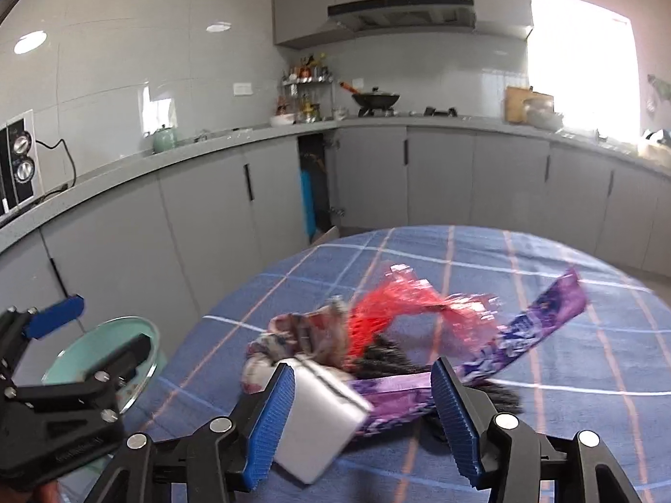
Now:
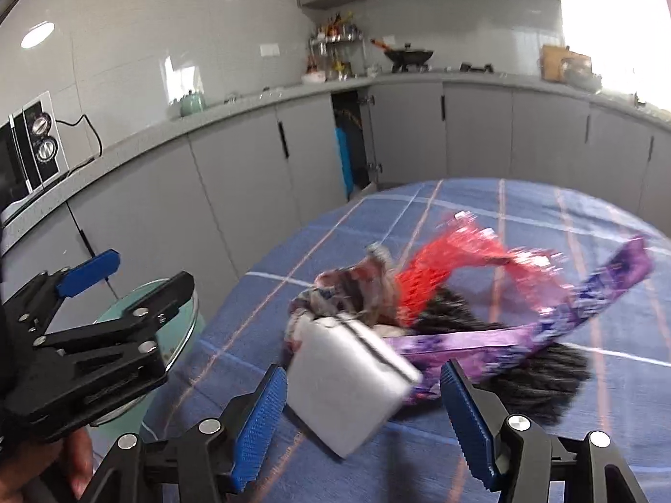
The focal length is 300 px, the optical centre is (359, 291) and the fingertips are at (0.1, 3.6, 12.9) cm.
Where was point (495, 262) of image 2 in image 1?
[431, 309]
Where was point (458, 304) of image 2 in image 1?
[392, 350]
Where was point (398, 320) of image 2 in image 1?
[341, 364]
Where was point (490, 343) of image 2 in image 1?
[421, 385]
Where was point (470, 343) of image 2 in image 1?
[403, 385]
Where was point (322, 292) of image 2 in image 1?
[277, 338]
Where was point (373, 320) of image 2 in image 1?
[322, 363]
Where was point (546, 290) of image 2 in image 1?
[482, 333]
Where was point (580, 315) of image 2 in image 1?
[509, 354]
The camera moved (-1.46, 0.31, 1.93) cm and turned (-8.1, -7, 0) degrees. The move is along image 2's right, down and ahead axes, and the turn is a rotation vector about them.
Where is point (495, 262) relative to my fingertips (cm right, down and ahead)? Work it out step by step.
Same point in image 1: (431, 309)
Lens distortion: too large to triangulate
Depth by eye ≈ 20.0 cm
Right of the camera ≈ 9.8 cm
Down from the camera ≈ -2.1 cm
Offset = (right, down, depth) - fingertips = (9.8, -2.1, 20.0) - (0.1, 3.6, 12.9) = (9.7, -5.7, 7.1) cm
Between the fingers? no
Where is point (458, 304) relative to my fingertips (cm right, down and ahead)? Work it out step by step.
Same point in image 1: (392, 350)
Lens distortion: too large to triangulate
Depth by eye ≈ 17.3 cm
Right of the camera ≈ 6.0 cm
Down from the camera ≈ 0.8 cm
Offset = (right, down, depth) - fingertips = (6.0, 0.8, 17.3) - (0.1, 3.6, 12.9) = (5.9, -2.8, 4.4) cm
Between the fingers? no
